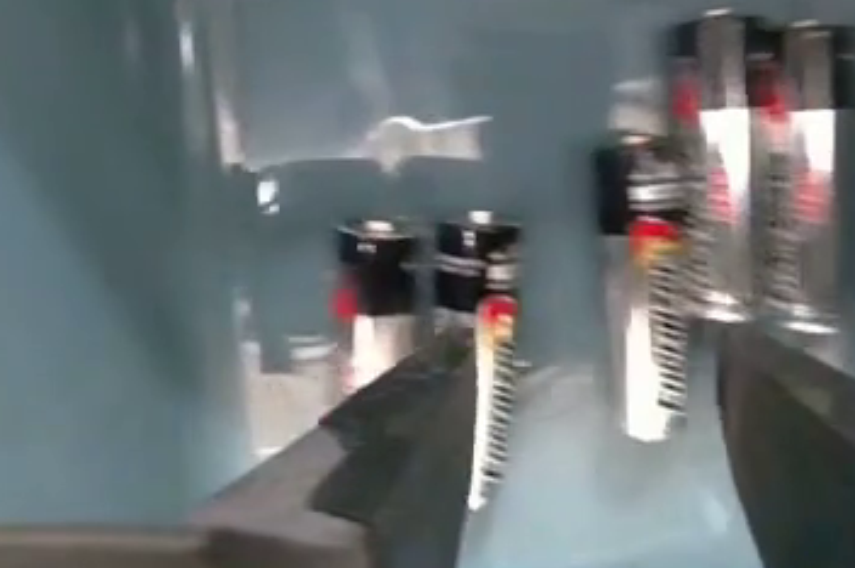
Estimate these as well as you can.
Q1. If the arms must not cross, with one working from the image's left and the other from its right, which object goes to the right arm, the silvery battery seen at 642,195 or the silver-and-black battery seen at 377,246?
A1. the silvery battery

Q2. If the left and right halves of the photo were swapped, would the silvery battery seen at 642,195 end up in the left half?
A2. yes

